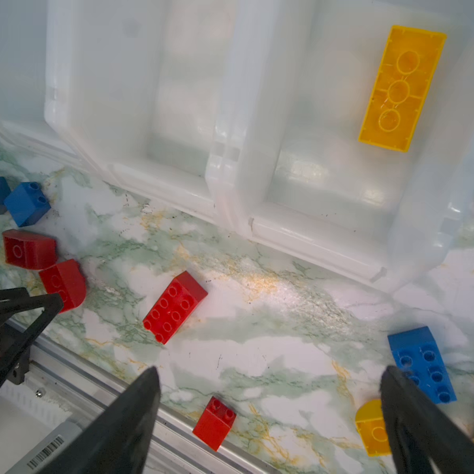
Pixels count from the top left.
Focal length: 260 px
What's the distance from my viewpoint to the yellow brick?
16.4 centimeters
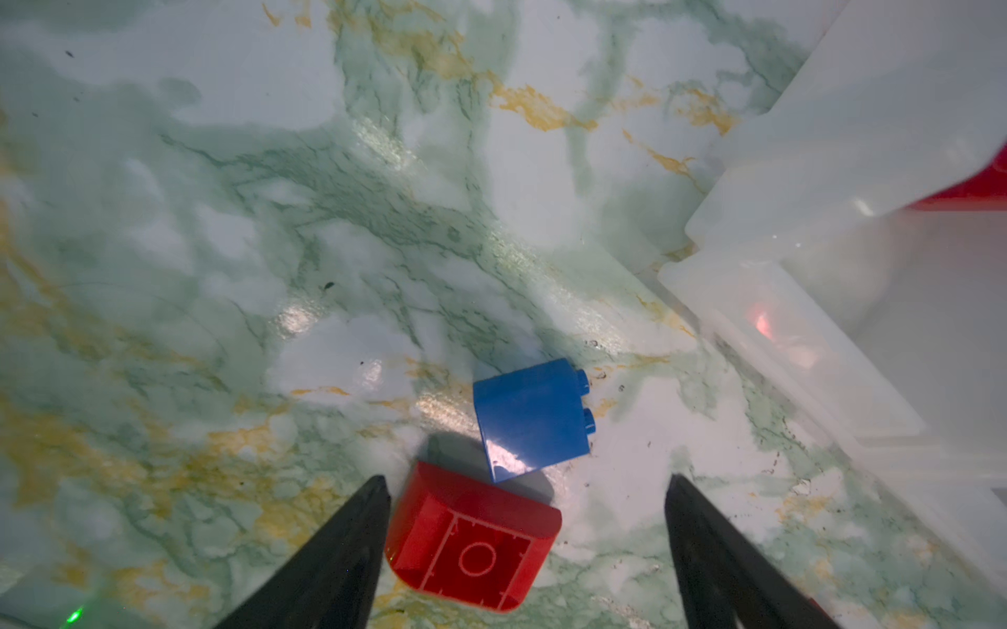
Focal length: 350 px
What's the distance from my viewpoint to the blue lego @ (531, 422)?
12.8 centimeters
